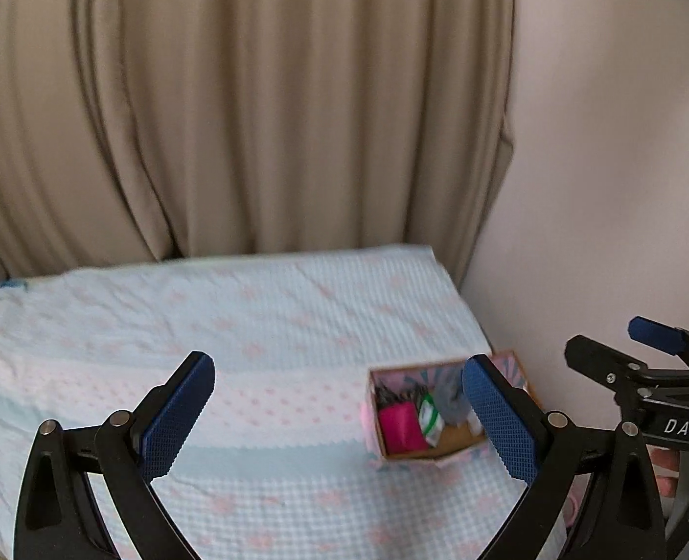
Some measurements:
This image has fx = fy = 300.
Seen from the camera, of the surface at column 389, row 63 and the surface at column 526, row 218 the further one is the surface at column 526, row 218.
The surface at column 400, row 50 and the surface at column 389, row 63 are 47 millimetres apart.
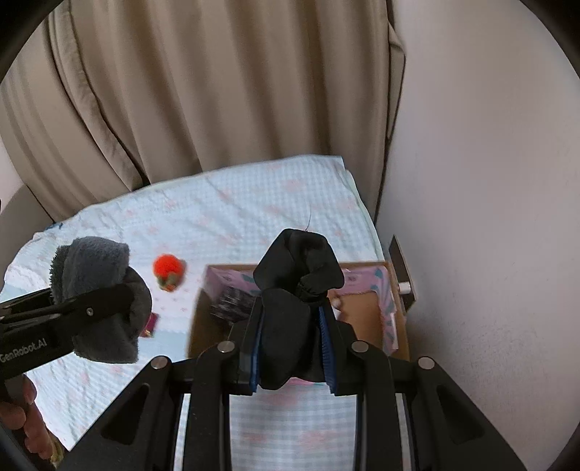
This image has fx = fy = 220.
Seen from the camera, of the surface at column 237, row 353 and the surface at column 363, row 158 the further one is the surface at column 363, row 158.
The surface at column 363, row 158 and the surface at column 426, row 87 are 439 millimetres apart.
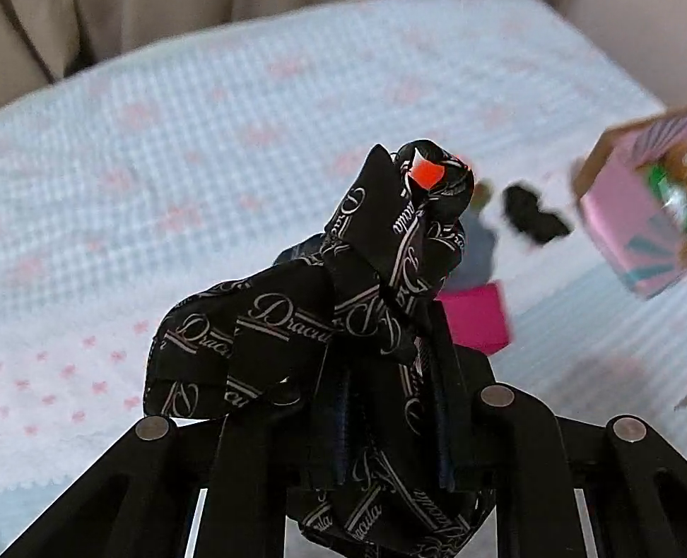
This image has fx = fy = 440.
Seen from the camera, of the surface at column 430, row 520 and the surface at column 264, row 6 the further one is the surface at column 264, row 6.
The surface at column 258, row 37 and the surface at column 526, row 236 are 474 millimetres apart.
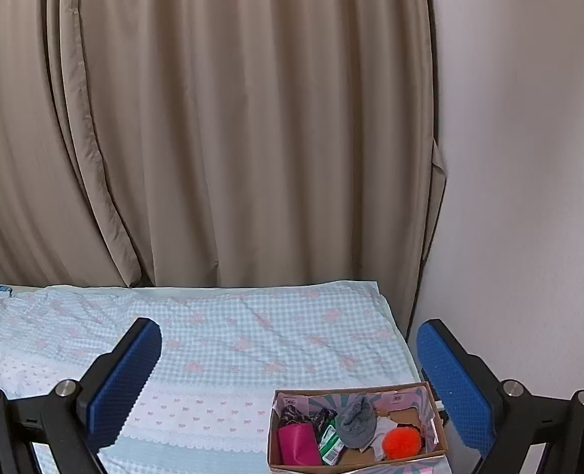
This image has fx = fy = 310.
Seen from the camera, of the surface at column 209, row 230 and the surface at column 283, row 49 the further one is the surface at column 209, row 230.
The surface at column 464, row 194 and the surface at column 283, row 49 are 618 millimetres apart.
